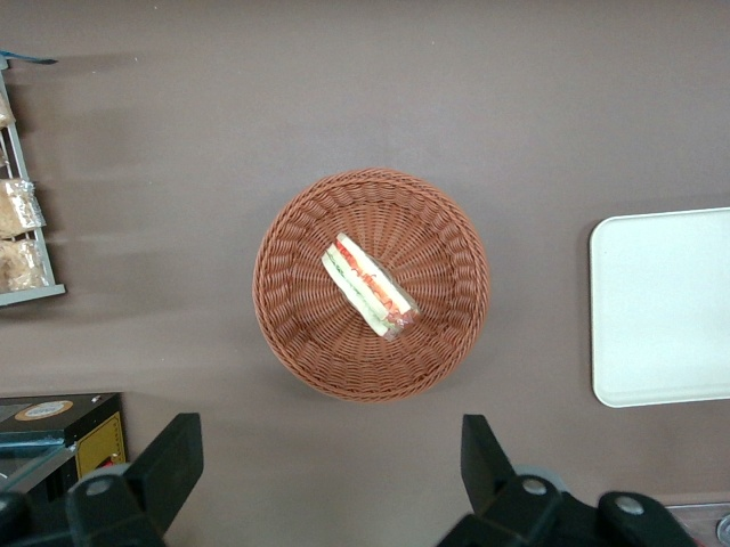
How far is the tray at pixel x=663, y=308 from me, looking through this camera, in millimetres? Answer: 604 mm
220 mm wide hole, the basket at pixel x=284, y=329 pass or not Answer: no
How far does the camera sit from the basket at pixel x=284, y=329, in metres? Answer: 0.58 m
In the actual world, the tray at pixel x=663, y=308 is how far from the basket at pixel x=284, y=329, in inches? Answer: 20 in
